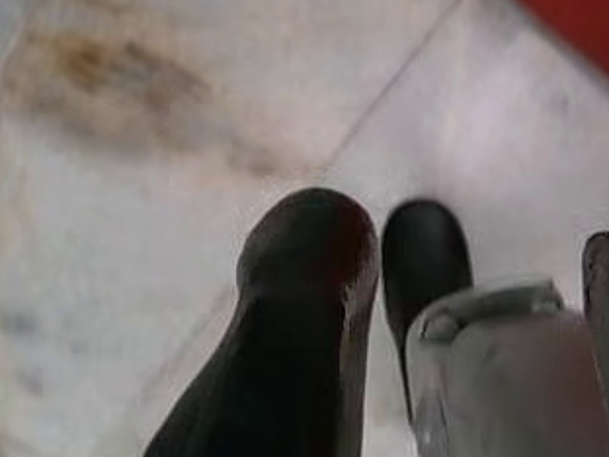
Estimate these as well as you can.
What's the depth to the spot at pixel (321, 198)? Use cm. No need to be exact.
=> 10
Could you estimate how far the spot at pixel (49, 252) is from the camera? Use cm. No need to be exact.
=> 66
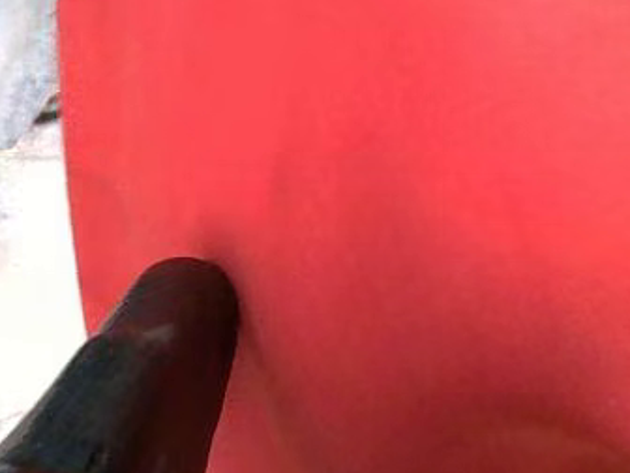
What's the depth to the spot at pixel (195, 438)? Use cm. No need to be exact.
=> 8
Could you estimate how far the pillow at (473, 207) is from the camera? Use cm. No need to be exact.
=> 7
